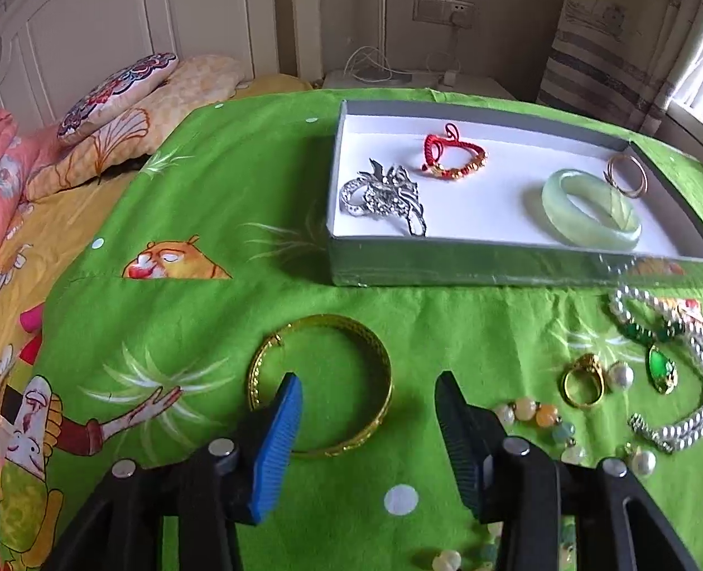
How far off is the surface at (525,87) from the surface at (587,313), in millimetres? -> 1085 millimetres.
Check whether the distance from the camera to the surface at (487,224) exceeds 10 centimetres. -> Yes.
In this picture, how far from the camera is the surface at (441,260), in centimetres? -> 14.9 centimetres.
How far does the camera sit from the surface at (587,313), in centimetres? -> 15.1 centimetres.
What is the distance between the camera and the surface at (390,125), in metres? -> 0.258 metres.
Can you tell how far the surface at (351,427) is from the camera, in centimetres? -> 12.4 centimetres.
